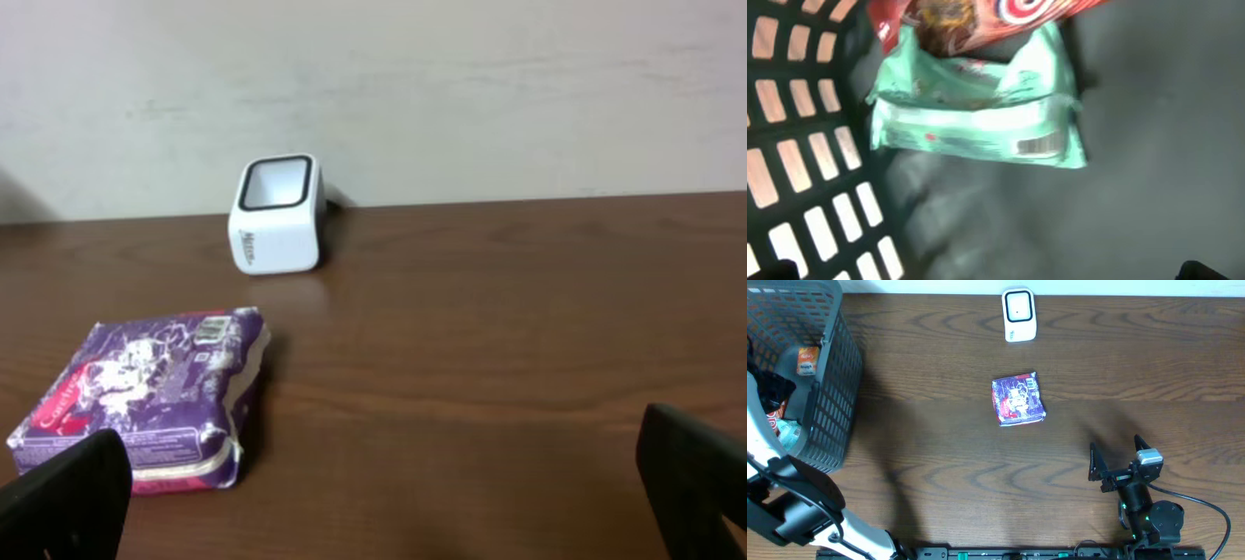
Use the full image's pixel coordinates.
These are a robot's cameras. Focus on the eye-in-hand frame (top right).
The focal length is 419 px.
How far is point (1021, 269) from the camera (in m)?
0.264
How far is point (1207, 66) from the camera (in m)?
0.234
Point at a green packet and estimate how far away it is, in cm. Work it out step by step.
Location: (981, 104)
Edge pixels: (867, 99), (1078, 95)
Size in the image = sqrt((1078 - 867)**2 + (99 - 95)**2) = 211 px
Physical size ~ 11.7 cm
Distance = focal length * physical size / size in the image = 419 * 11.7 / 211 = 23.2 cm
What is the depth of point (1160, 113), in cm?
24.1
